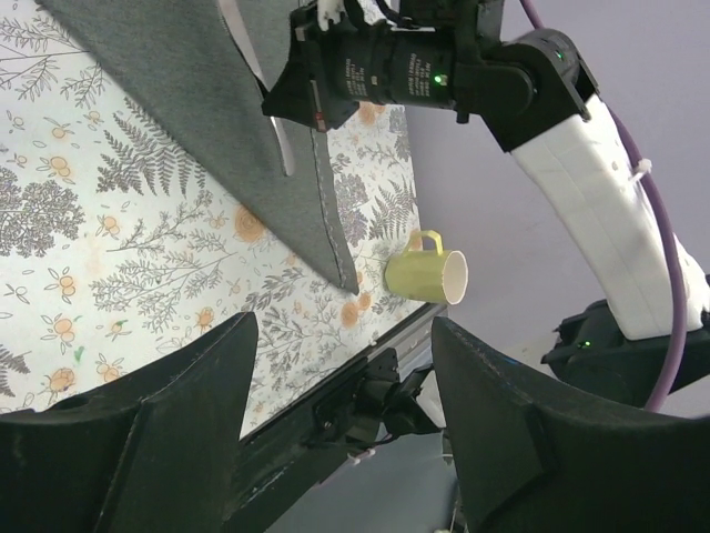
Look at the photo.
Distance, please: fingertips to the silver knife at (x=280, y=130). A rough figure will do.
Answer:
40 centimetres
Is the gripper going to be short of the cloth at (x=169, y=50) even after moving 50 centimetres in the direction it points? Answer yes or no.
Answer:
no
To grab the cloth at (x=169, y=50), do I steer left or right?
Answer:
left
